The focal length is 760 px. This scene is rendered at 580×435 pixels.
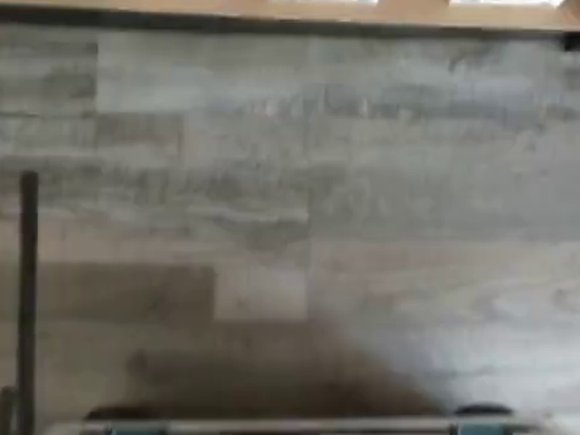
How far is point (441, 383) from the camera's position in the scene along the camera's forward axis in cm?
86.7

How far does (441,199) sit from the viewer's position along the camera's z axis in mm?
881

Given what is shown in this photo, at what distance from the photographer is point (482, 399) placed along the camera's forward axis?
0.866 m

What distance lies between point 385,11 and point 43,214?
447mm

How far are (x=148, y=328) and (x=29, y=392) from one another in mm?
146

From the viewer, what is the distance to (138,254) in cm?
88.0

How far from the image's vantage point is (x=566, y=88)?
2.924 ft

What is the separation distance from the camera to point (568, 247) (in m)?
0.878

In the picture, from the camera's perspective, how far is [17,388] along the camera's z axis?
2.860ft

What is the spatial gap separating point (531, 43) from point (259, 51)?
325 mm

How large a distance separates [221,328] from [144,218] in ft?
0.503

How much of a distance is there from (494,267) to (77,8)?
0.547 meters

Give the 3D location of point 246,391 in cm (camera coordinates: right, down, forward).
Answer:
(-4.9, 19.7, 86.8)

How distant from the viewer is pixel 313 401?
86.7 cm

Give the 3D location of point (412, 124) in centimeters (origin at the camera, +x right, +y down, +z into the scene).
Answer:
(14.5, -11.0, 88.8)

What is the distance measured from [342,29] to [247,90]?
0.133 metres

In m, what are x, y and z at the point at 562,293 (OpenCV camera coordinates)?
(0.318, 0.088, 0.874)

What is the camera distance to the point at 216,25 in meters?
0.885
